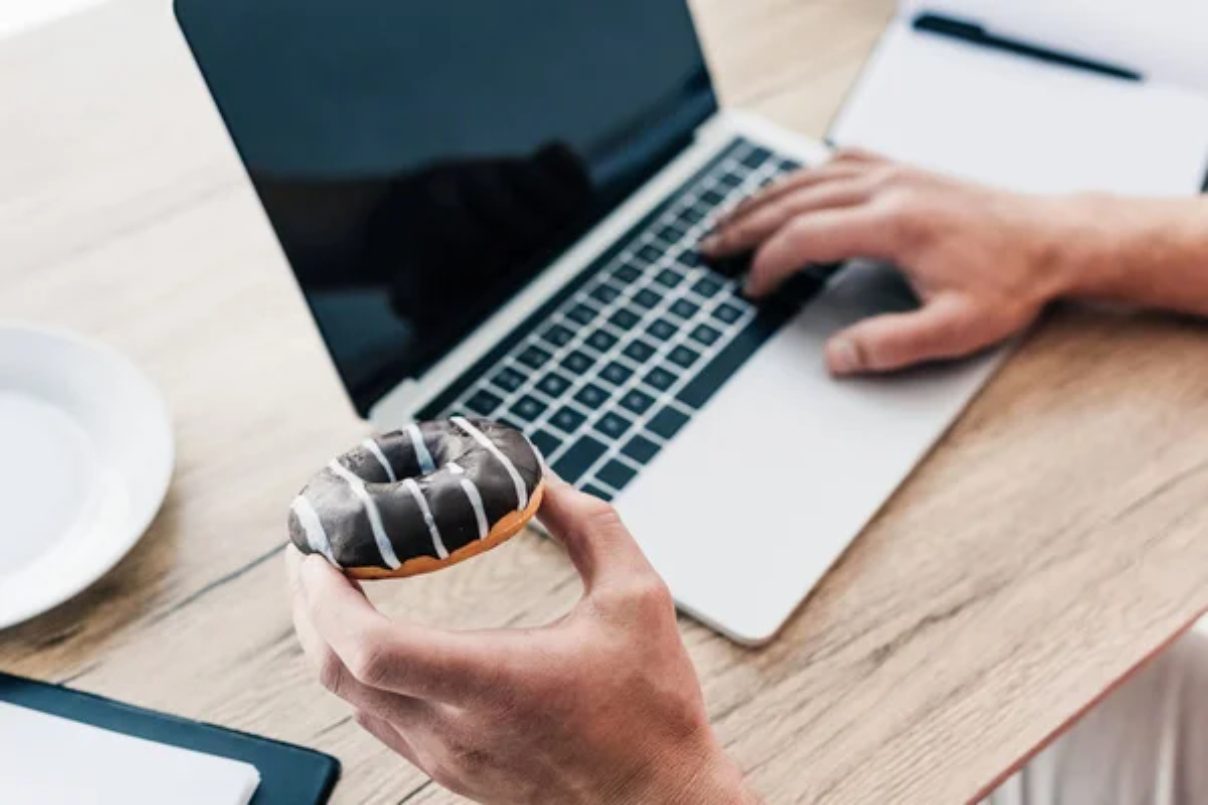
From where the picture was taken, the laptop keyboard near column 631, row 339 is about 97.9 cm away.
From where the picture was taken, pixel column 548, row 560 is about 89.4 cm away.
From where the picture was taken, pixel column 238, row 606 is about 89.0 cm away.
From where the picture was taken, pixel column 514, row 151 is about 98.5 cm away.
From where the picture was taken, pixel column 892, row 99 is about 113.4 cm away.
